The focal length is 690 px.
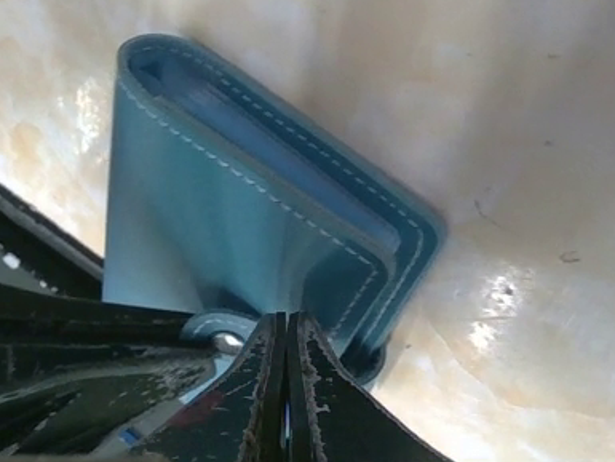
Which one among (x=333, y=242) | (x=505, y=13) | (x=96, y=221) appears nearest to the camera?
(x=505, y=13)

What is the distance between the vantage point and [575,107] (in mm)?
107

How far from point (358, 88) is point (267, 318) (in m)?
0.048

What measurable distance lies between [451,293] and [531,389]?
2.6cm

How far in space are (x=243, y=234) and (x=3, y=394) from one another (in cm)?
5.5

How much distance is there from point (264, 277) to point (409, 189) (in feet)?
0.120

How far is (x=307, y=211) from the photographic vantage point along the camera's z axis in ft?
0.439

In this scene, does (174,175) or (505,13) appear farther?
(174,175)

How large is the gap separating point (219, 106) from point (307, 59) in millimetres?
23

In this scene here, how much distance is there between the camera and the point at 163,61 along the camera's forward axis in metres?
0.149

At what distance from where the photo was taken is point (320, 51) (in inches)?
5.17

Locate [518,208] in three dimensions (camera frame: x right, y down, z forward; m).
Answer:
(0.038, -0.004, 0.123)

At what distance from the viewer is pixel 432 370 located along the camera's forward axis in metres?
0.161

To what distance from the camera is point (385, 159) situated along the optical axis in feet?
0.445

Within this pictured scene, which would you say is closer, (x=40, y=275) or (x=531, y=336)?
(x=531, y=336)

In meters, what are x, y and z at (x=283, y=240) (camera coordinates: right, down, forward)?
(-0.005, 0.002, 0.140)

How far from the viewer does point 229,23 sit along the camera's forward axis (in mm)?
141

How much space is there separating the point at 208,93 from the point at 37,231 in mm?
149

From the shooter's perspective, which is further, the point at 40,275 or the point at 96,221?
the point at 40,275

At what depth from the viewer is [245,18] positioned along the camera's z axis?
0.138 meters

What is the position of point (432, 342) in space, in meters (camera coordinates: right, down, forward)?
(0.028, 0.025, 0.156)

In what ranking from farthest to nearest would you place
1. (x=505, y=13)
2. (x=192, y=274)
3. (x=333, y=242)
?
(x=192, y=274) → (x=333, y=242) → (x=505, y=13)

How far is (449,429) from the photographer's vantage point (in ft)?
0.551
